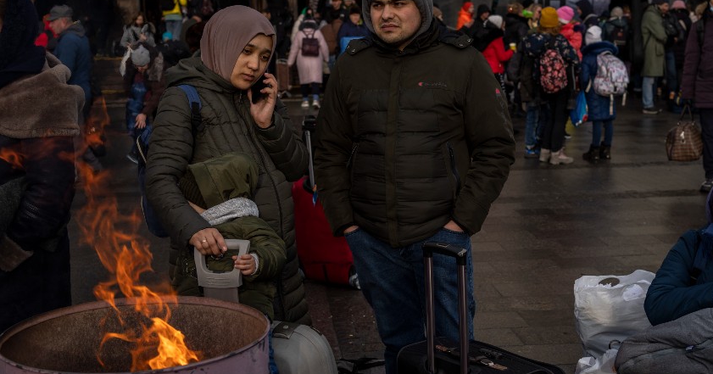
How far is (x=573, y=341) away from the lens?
17.4 feet

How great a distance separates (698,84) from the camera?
9333 mm

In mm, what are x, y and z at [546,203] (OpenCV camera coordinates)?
(1795, 160, 9298)

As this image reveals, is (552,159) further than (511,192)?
Yes

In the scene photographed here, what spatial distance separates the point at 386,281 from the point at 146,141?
4.01 feet

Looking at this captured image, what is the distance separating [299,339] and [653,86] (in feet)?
50.7

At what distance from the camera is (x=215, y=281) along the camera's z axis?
3.39m

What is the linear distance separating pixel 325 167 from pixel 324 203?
145mm

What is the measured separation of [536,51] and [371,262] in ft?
25.8

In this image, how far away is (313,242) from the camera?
6.56 meters

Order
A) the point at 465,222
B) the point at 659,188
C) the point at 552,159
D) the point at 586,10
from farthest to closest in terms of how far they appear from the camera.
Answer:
1. the point at 586,10
2. the point at 552,159
3. the point at 659,188
4. the point at 465,222

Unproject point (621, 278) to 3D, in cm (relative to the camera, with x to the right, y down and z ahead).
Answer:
(120, 41, 444)

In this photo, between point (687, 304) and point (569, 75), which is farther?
point (569, 75)

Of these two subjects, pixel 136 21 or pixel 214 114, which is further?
pixel 136 21

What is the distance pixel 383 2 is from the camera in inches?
146

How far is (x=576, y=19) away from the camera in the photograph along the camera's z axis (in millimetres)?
16866

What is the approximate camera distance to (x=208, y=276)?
338 centimetres

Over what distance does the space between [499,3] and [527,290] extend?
15284 millimetres

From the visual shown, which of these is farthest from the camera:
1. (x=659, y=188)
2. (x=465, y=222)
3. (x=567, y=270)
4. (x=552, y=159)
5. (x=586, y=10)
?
(x=586, y=10)

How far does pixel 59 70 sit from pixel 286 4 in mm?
17698

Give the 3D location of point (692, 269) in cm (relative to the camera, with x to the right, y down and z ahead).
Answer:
(135, 33, 393)

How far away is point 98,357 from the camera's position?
9.56ft

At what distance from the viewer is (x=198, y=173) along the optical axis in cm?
353
